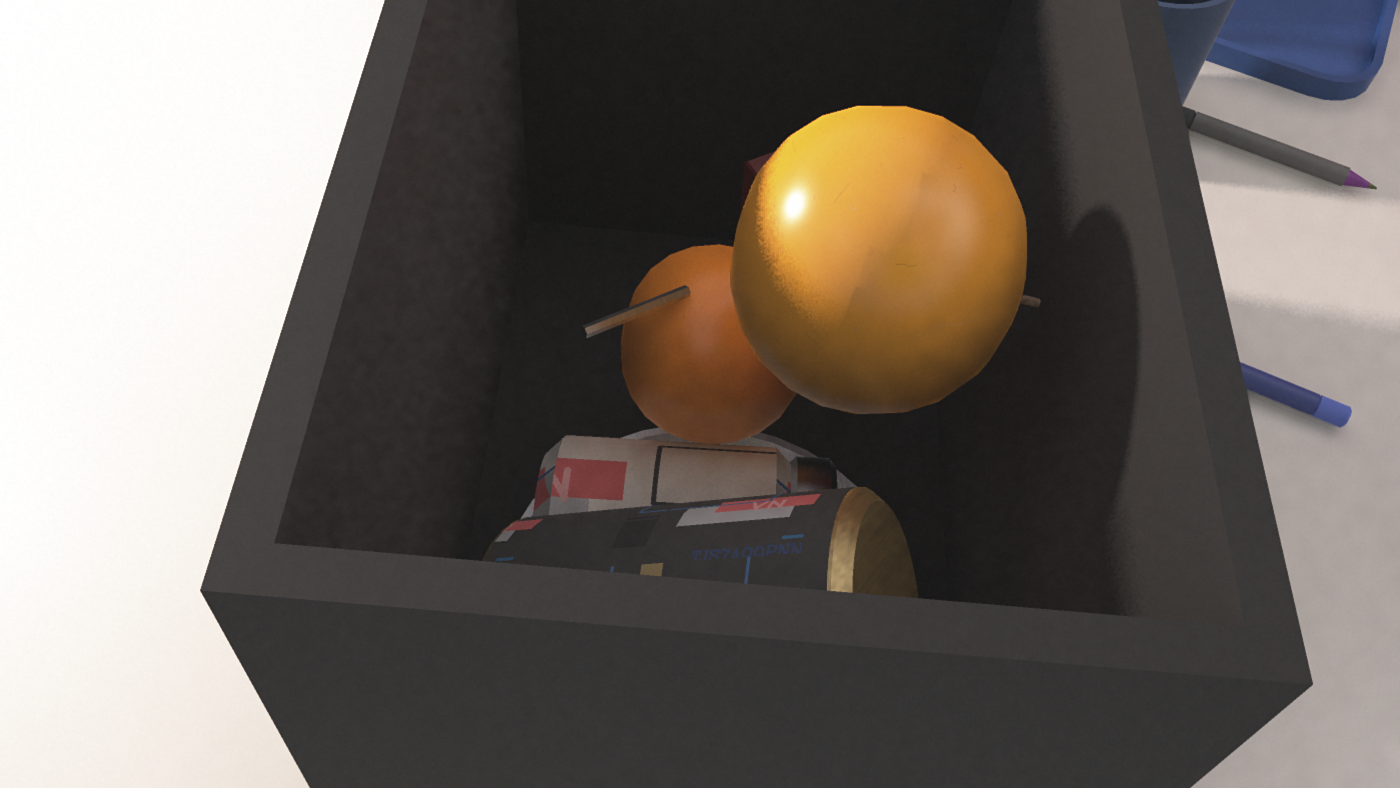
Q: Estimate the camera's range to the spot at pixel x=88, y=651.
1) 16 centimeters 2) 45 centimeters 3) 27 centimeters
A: 2
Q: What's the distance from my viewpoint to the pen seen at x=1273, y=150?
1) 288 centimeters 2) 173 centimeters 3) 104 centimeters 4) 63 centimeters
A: 4
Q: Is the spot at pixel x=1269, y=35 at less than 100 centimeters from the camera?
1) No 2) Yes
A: 2
